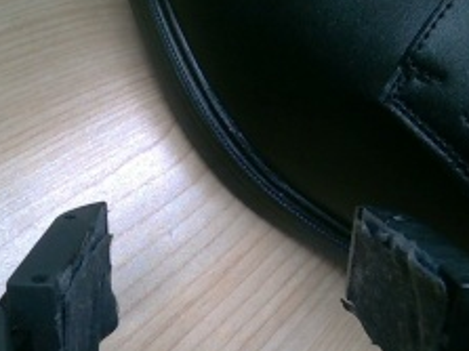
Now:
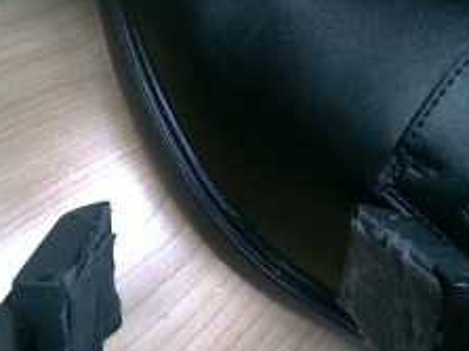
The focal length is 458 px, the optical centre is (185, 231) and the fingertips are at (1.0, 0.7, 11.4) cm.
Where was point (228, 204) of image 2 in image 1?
[235, 128]
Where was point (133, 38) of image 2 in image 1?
out of view
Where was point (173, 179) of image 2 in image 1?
[183, 104]
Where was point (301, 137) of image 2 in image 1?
[312, 54]
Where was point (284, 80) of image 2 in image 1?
[298, 0]
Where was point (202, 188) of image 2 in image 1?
[211, 110]
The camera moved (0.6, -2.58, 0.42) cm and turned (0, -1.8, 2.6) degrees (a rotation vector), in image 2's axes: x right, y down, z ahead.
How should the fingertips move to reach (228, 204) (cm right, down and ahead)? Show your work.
Match in image 1: (235, 128)
Lens distortion: small
Corrected for the turn = (235, 128) rotated by (0, 1.8, -2.6) degrees = (245, 125)
Disparity in y = 125 − 204 = -79 px
Pixels from centre = 125 − 231 = -106 px
Depth = (focal length × move down − pixels from centre × move ahead) / disparity = (458 × (-2.58) − (-106) × 0.42) / (-79) = (-1181.64 − (-44.52)) / (-79) = -1137.12 / (-79) = 14.4 cm
Right of the camera = (x − centre x) × depth / focal length = (228 − 185) × 14.4 / 458 = 1.4 cm
Down from the camera = (y − centre y) × depth / focal length = (204 − 231) × 14.4 / 458 = -0.8 cm
From the fingertips = (right, down, depth) − fingertips = (1.4, -0.8, 14.4) − (1.0, 0.7, 11.4) = (0.4, -1.5, 3.0) cm
If I closed now, would that point be between the fingertips? no
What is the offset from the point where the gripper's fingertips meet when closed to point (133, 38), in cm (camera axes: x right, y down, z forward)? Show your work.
Match in image 1: out of view, so can't triangulate
Depth ≈ 14.6 cm
Right of the camera = (x − centre x) × depth / focal length = (133 − 185) × 14.6 / 458 = -1.7 cm
Down from the camera = (y − centre y) × depth / focal length = (38 − 231) × 14.6 / 458 = -6.2 cm
From the fingertips = (right, down, depth) − fingertips = (-1.7, -6.2, 14.6) − (1.0, 0.7, 11.4) = (-2.7, -6.9, 3.2) cm
If I closed now, would that point be between the fingertips? no
